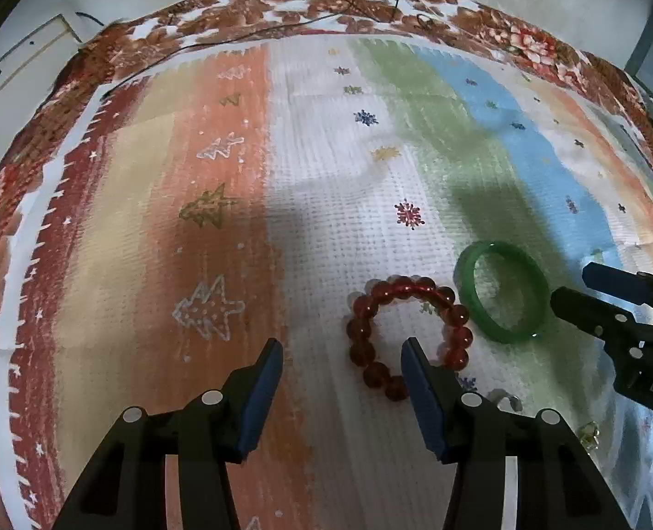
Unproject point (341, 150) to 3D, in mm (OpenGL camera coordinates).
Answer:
(11, 89, -207)

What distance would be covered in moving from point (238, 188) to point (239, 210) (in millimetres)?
21

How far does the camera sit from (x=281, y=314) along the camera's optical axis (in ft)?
0.485

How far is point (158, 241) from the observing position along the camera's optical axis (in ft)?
0.545

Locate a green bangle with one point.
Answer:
(501, 291)

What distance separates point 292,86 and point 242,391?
0.290m

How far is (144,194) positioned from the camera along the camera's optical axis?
0.611 ft

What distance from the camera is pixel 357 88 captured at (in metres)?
0.259

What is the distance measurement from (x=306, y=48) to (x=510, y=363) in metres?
0.431

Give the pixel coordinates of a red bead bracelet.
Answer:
(405, 330)

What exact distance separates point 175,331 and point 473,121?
1.083 ft

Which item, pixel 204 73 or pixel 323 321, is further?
pixel 204 73

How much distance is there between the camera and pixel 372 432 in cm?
12.0

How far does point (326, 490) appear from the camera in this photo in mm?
104

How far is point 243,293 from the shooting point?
5.99 inches

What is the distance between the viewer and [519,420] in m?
0.062

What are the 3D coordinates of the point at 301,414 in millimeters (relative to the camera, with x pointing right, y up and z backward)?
(-13, -73, -124)

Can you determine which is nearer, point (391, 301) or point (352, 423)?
point (352, 423)

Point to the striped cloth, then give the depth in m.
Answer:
[290,203], 0.180 m

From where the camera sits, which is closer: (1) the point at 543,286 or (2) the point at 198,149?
(1) the point at 543,286
